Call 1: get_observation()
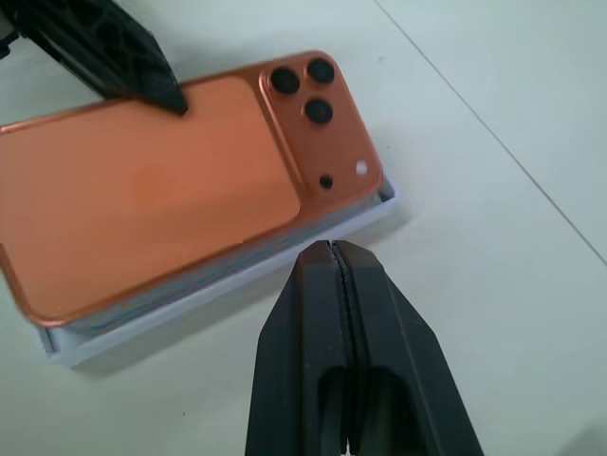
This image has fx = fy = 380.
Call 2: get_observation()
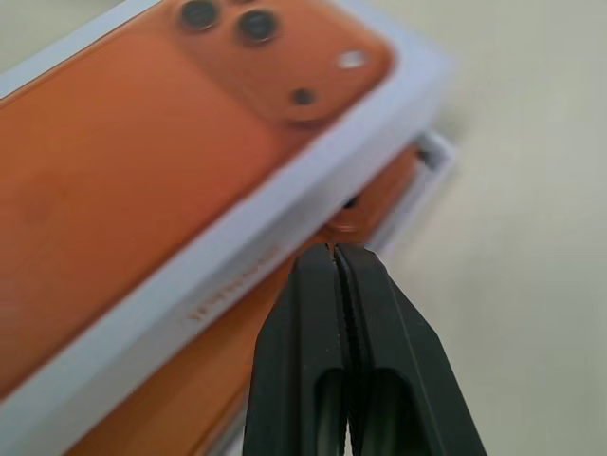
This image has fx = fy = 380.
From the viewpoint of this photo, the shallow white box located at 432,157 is 145 mm away.
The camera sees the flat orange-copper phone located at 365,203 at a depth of 125 mm.
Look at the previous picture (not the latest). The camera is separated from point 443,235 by 214 mm.
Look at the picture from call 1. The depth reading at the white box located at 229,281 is 174 mm.
